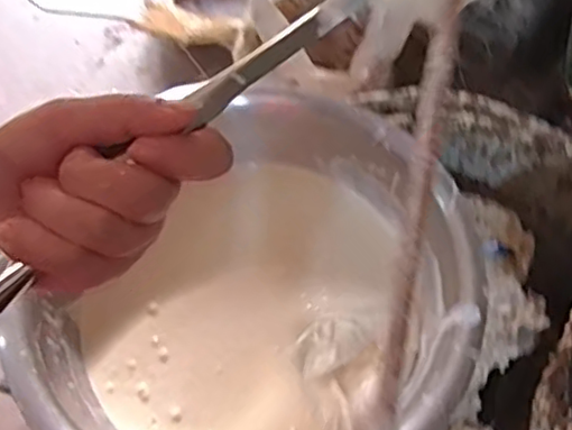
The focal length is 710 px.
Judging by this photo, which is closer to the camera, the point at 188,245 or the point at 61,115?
the point at 61,115

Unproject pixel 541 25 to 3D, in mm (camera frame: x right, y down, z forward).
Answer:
(649, -481, 1740)

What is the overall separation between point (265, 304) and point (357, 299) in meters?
0.114

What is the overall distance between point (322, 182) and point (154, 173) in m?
0.636

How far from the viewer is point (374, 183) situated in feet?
2.991

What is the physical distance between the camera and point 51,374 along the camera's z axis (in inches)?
29.73

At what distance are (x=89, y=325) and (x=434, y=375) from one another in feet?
1.334

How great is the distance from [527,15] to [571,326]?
1200mm

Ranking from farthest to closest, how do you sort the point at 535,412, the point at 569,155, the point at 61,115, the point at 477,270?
the point at 569,155 → the point at 535,412 → the point at 477,270 → the point at 61,115

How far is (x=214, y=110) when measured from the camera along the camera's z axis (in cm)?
30.3

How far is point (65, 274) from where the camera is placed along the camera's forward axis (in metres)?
0.287

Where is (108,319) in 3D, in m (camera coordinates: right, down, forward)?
(-0.210, 0.124, 0.860)

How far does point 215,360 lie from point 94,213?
0.601 meters

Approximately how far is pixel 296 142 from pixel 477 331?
33.8 centimetres

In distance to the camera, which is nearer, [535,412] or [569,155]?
[535,412]

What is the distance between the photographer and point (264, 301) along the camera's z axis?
2.889 ft

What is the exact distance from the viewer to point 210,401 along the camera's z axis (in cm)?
82.5

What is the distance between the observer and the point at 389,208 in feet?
2.957

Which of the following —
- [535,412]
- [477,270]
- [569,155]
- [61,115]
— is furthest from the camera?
[569,155]

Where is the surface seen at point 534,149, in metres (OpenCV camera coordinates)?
(0.348, -0.091, 0.963)

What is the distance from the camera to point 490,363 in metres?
0.866

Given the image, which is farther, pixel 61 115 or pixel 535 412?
pixel 535 412

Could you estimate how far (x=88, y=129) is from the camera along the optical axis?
28.5cm
